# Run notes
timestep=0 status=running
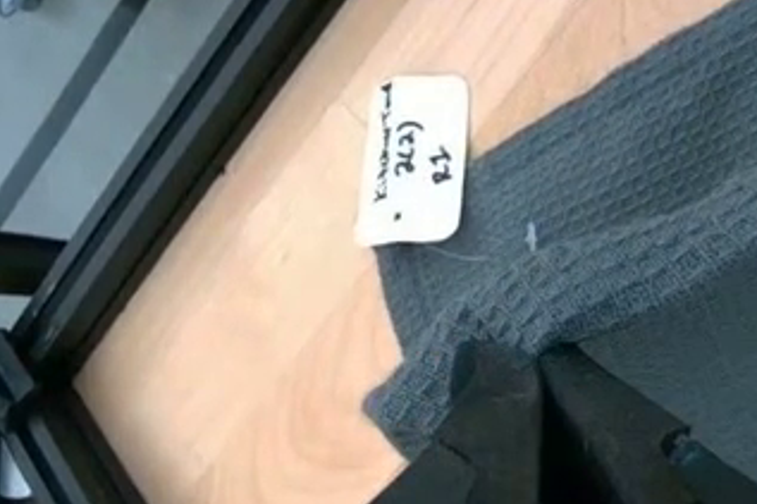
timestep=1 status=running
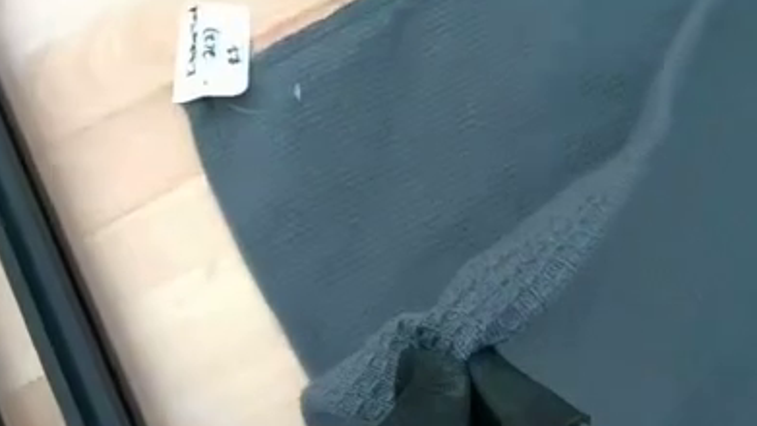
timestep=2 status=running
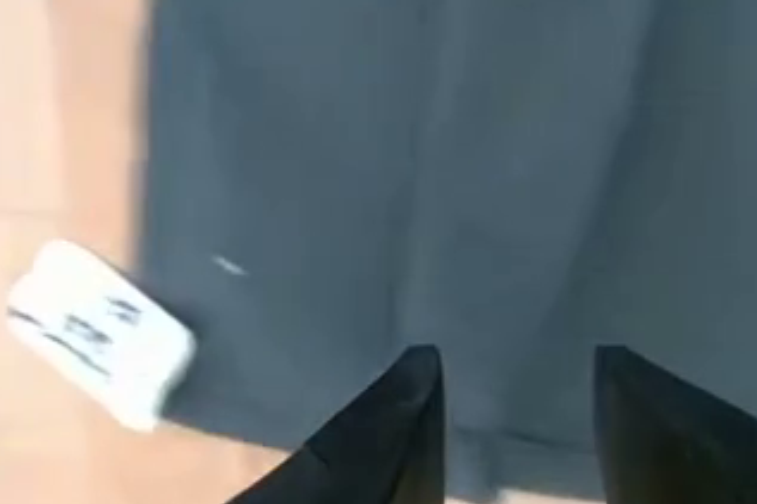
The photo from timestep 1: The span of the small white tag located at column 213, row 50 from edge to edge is 3.4 centimeters.
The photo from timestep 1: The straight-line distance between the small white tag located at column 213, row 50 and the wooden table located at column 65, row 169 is 8.5 centimeters.
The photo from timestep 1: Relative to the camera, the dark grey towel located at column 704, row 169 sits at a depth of 25.4 centimeters.
